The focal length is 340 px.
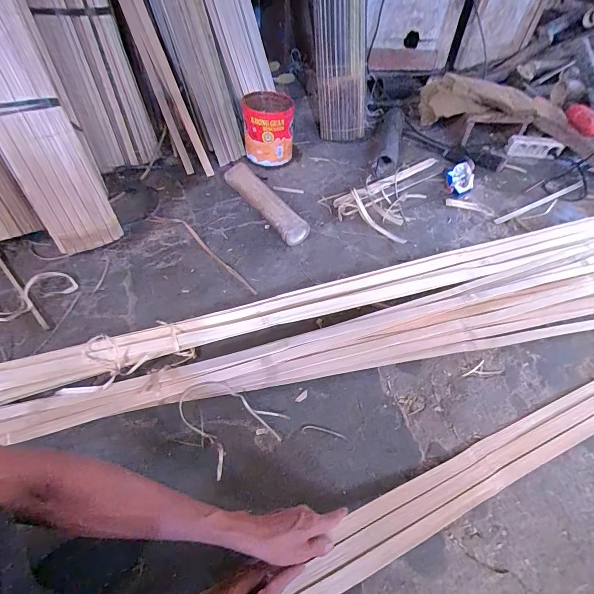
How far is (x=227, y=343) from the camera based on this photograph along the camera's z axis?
2.230 ft

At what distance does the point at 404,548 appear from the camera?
0.460m

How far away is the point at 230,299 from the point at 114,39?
2.805 feet

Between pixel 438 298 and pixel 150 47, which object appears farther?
pixel 150 47

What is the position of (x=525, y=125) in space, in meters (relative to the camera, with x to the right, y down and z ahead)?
(0.815, -0.595, 1.213)

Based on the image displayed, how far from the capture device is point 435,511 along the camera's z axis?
491 mm

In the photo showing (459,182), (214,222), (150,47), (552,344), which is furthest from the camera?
(150,47)

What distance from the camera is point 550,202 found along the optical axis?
1049 millimetres

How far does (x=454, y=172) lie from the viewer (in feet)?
3.549

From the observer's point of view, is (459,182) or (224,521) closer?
(224,521)

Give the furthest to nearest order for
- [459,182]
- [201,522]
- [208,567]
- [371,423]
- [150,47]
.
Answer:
1. [150,47]
2. [459,182]
3. [371,423]
4. [208,567]
5. [201,522]

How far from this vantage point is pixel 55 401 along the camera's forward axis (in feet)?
1.819

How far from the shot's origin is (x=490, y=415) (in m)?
0.604

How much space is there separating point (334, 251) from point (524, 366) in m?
0.513

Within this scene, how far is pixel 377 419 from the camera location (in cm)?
59.7

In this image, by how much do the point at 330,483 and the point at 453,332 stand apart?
415mm

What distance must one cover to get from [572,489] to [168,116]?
145.1 cm

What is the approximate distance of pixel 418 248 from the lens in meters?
0.900

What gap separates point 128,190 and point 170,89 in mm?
573

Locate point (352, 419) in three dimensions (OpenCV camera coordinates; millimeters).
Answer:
(103, 227, 593)

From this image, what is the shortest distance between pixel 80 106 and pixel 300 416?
1.094m

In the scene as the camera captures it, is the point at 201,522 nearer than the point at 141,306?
Yes

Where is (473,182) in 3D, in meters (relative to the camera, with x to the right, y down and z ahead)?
(0.566, -0.355, 1.084)
